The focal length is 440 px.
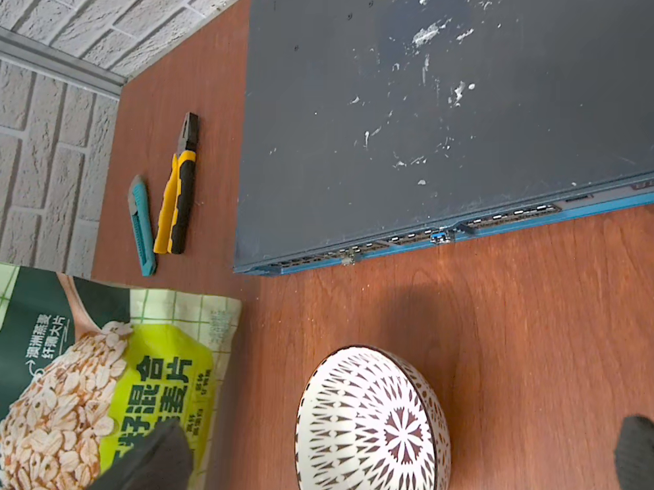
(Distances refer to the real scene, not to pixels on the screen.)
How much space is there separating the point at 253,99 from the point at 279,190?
0.378ft

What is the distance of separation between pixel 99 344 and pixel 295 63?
26.8cm

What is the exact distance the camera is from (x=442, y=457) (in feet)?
0.821

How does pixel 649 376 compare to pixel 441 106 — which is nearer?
pixel 649 376

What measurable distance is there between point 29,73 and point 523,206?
894mm

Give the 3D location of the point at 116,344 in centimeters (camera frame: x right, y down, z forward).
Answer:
(-14.8, 6.4, 36.5)

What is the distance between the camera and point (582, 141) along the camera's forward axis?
0.216 meters

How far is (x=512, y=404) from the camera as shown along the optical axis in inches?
10.69

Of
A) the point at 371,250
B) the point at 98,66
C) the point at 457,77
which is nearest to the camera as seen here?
the point at 457,77

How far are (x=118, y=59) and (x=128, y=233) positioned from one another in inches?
12.12

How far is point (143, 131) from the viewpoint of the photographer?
0.774 meters

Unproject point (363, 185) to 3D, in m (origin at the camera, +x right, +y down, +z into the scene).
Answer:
(0.029, -0.043, 0.332)

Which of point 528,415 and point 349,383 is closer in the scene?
point 528,415

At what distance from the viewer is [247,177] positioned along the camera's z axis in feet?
1.472

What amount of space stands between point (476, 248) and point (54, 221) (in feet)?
2.557

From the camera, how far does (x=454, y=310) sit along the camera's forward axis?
310 mm

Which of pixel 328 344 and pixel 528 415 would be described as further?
pixel 328 344

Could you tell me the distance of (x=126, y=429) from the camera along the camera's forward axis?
1.153ft

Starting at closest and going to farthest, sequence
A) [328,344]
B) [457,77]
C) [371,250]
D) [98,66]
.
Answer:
[457,77] → [371,250] → [328,344] → [98,66]

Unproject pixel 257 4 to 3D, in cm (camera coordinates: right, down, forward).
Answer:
(-7.4, -24.9, 48.9)

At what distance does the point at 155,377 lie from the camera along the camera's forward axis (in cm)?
36.4

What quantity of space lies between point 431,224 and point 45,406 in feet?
0.951

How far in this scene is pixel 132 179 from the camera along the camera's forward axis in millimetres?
768
